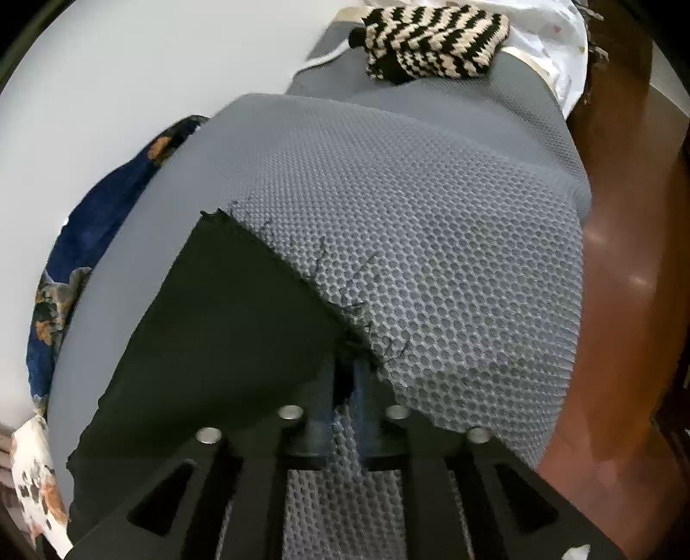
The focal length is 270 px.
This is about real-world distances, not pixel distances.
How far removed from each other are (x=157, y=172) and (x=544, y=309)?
1.987 feet

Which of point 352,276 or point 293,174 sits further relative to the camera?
point 293,174

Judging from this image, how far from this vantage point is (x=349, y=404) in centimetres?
12.2

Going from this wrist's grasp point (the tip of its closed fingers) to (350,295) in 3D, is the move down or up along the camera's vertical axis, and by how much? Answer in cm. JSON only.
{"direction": "up", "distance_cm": 3.5}

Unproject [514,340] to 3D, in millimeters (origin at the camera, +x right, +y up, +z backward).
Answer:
(81, -23, -107)

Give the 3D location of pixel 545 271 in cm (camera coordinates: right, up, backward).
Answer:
(10.7, 1.1, -11.2)

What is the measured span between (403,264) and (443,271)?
0.023m

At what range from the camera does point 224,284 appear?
0.581 feet

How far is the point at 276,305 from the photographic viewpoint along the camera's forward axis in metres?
0.156

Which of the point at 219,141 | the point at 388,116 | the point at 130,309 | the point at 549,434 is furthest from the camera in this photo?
the point at 219,141

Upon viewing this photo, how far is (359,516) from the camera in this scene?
0.096m

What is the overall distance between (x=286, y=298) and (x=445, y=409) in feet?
0.351

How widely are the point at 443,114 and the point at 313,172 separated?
0.739 ft

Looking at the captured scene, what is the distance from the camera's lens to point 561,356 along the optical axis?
0.310ft

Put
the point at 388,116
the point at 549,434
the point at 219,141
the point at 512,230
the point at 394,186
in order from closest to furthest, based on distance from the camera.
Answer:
1. the point at 549,434
2. the point at 512,230
3. the point at 394,186
4. the point at 388,116
5. the point at 219,141

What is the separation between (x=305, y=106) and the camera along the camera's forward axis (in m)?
0.265

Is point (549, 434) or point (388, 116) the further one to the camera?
point (388, 116)

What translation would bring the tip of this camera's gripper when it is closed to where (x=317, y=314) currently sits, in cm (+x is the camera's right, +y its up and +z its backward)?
(-1.6, 2.4, -1.6)

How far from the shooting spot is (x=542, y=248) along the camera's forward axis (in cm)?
11.6

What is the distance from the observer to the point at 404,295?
13.5 cm

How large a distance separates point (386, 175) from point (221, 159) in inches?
9.12

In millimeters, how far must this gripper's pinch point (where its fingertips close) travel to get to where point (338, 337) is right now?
16

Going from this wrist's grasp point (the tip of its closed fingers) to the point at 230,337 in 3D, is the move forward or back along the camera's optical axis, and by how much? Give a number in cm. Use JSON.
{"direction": "forward", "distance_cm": 2.8}

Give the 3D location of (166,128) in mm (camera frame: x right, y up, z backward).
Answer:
(-376, 347, -387)

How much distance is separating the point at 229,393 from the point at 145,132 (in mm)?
591

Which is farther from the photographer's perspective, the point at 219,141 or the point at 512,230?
the point at 219,141

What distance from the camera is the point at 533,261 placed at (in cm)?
11.6
